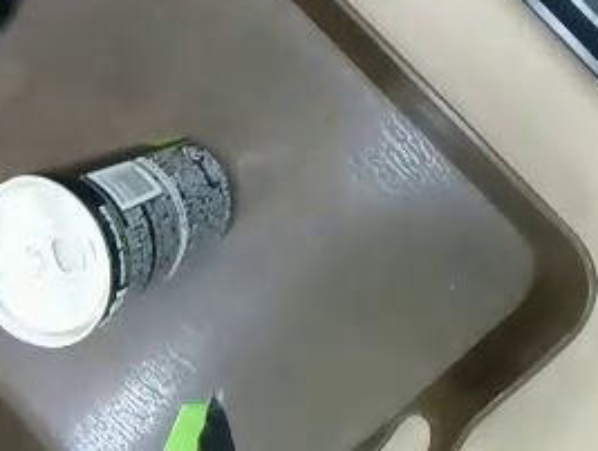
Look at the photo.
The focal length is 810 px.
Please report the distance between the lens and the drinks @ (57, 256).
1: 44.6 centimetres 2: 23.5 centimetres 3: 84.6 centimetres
2: 23.5 centimetres
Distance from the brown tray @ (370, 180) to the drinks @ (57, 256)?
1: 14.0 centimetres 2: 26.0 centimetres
1: 14.0 centimetres
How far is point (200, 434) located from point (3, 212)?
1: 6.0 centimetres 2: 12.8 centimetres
2: 12.8 centimetres
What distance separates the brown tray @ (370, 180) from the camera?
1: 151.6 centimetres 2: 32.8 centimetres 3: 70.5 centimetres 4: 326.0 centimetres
2: 32.8 centimetres
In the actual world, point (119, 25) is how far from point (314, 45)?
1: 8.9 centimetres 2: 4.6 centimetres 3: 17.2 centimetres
1: 8.9 centimetres
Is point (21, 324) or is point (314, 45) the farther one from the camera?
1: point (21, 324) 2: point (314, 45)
2: point (314, 45)
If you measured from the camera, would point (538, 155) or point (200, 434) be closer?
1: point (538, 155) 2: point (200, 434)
2: point (200, 434)
